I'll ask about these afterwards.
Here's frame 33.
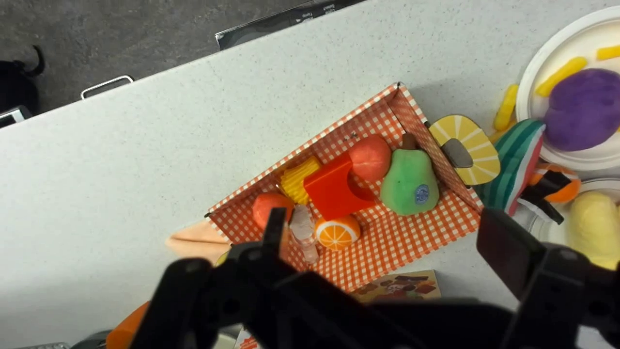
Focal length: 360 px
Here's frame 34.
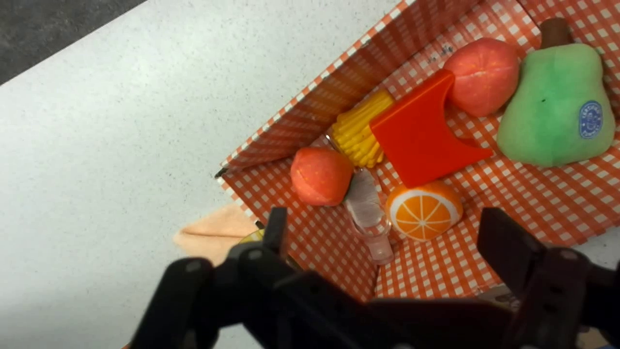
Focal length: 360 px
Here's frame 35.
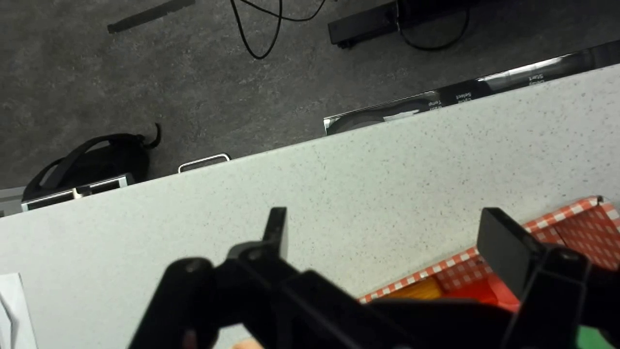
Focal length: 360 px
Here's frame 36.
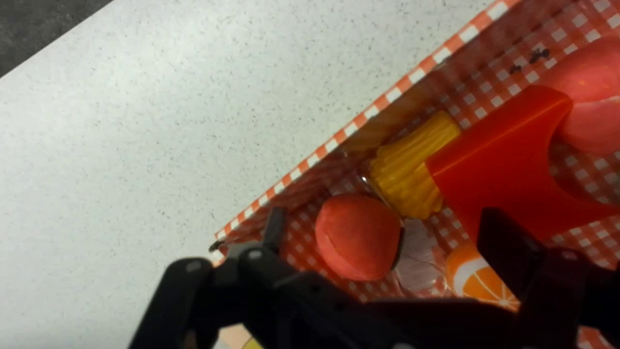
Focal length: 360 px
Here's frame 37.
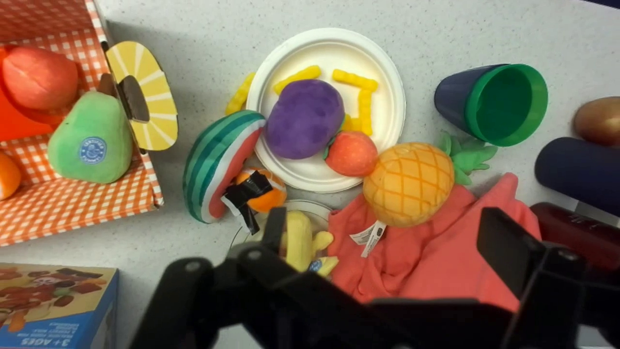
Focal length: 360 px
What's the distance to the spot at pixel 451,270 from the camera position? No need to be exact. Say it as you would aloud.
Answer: forty centimetres
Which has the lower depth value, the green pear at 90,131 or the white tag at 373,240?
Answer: the green pear
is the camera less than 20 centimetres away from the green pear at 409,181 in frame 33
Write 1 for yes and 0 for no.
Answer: 0
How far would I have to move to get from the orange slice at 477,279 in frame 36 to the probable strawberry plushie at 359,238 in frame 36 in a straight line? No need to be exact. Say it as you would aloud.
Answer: seven centimetres
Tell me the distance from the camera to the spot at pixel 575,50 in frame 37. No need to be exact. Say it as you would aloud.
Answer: forty-four centimetres
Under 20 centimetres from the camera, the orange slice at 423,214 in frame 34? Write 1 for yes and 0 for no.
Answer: 0
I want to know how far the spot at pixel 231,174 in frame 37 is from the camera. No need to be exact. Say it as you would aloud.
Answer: thirty-four centimetres
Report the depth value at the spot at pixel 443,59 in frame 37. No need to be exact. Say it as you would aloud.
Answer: forty-one centimetres
